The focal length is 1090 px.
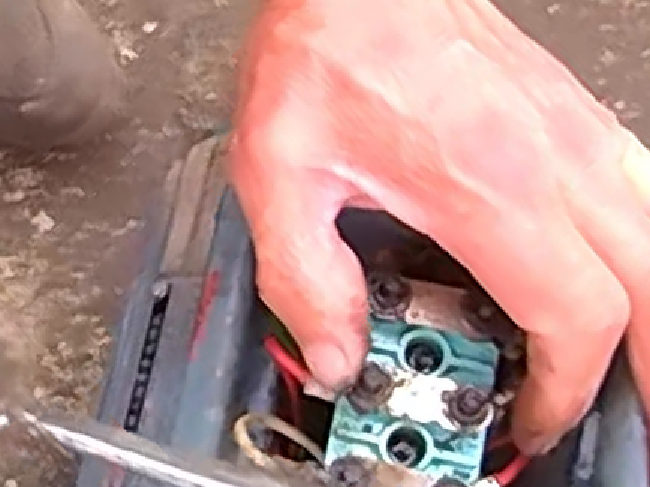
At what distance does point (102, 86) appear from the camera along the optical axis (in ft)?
1.702

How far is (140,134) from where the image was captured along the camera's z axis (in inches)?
21.90

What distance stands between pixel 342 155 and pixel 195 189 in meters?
0.137

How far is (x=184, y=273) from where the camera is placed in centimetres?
36.2

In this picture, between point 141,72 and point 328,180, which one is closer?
point 328,180

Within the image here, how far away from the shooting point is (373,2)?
27.0 centimetres

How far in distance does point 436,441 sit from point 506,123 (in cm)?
8.3

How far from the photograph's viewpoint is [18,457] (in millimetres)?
501

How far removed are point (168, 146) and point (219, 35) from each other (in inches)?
2.56

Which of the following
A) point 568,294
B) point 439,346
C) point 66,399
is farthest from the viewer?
point 66,399

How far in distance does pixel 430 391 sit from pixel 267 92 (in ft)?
0.283

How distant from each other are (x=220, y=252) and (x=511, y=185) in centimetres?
9.2

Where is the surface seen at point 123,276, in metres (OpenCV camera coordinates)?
(-0.100, 0.016, 0.535)

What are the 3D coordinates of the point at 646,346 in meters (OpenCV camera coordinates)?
(0.074, 0.024, 0.260)

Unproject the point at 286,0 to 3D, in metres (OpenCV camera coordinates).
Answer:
(-0.010, -0.060, 0.274)

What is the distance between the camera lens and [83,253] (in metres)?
0.535

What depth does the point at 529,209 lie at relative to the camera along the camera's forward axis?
249 millimetres

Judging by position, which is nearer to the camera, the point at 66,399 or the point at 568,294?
the point at 568,294

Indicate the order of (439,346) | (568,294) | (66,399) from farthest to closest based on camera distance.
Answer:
(66,399)
(439,346)
(568,294)

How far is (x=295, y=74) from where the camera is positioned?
0.267 meters

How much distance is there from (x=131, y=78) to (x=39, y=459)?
0.656 ft

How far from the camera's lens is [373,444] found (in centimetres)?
28.4
